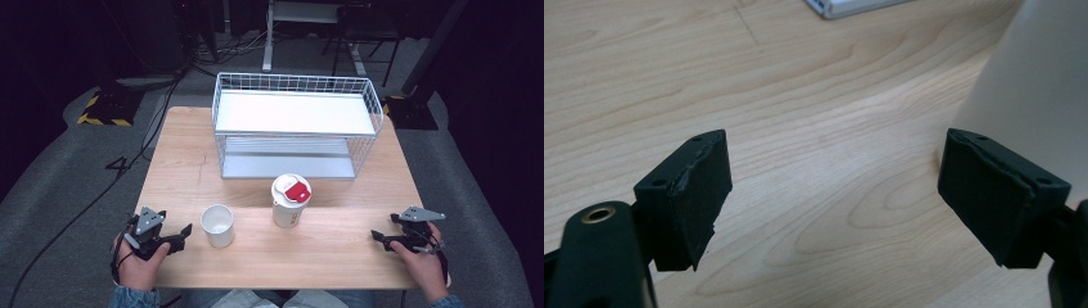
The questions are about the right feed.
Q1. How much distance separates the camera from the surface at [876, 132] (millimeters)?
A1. 177 millimeters

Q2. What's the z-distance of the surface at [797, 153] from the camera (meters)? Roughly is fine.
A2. 0.16 meters

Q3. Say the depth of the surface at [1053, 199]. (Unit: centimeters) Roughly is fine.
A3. 7 centimeters

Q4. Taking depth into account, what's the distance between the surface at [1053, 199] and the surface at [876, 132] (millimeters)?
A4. 114 millimeters

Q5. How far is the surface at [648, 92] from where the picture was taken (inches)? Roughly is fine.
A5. 7 inches

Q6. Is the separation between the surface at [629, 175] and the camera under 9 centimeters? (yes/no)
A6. no

